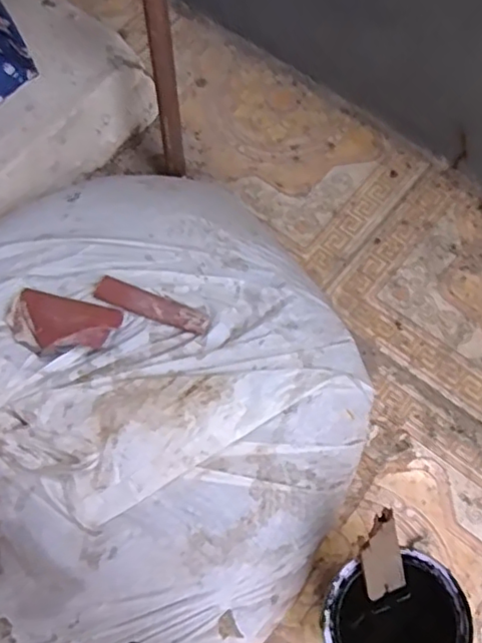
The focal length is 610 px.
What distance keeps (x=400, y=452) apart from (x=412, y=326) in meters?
0.134

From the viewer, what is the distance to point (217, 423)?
48.6 cm

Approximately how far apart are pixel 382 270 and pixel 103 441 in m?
0.344

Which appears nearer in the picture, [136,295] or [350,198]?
[136,295]

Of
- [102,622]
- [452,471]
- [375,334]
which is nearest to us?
[102,622]

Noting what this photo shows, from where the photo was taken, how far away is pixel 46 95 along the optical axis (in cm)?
67.7

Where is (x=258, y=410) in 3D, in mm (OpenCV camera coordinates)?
(14, 72, 490)

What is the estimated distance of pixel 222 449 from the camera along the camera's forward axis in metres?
0.487

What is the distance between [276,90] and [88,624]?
616 millimetres

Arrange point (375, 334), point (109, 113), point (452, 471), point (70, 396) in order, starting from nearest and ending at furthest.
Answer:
point (70, 396), point (452, 471), point (375, 334), point (109, 113)

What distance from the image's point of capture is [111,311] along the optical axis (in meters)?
0.535

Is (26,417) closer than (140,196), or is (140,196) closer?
(26,417)

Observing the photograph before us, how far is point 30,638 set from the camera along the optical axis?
1.502 feet

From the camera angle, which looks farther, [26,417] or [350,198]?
[350,198]

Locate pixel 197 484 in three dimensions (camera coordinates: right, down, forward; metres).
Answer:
(-0.034, 0.131, 0.488)

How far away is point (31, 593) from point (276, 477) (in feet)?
0.676

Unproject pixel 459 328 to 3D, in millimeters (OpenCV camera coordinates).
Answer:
(228, 7, 618)

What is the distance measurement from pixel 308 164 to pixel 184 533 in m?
0.444

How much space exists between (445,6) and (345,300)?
0.959 feet

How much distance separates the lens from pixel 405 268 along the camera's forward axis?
0.649 m

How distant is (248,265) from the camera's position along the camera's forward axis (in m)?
0.546

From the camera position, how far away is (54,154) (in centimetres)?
67.1

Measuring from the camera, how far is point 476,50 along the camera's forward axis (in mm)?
555
